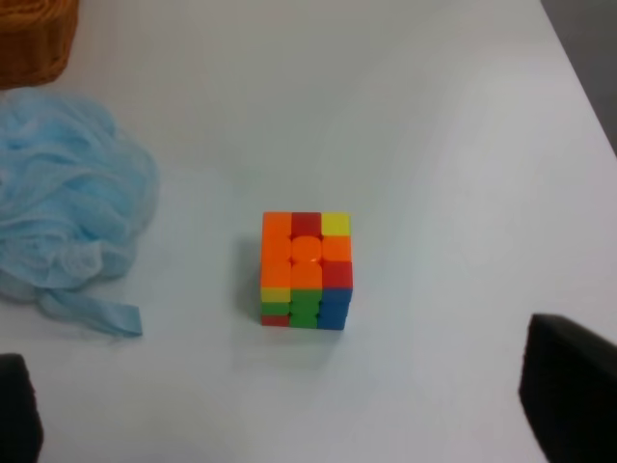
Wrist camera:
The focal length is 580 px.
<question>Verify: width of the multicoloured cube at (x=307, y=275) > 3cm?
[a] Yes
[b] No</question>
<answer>a</answer>
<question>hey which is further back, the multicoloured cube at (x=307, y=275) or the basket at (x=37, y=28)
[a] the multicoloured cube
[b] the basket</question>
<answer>b</answer>
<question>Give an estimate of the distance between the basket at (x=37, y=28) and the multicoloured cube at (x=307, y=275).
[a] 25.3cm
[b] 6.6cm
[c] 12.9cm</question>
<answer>a</answer>
